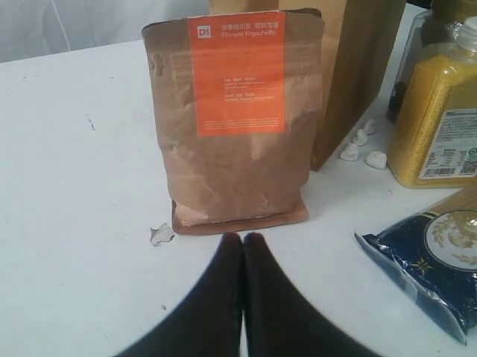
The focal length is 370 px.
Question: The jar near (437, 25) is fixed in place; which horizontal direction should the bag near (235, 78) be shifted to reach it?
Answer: right

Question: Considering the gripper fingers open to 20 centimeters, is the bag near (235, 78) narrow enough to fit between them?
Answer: yes

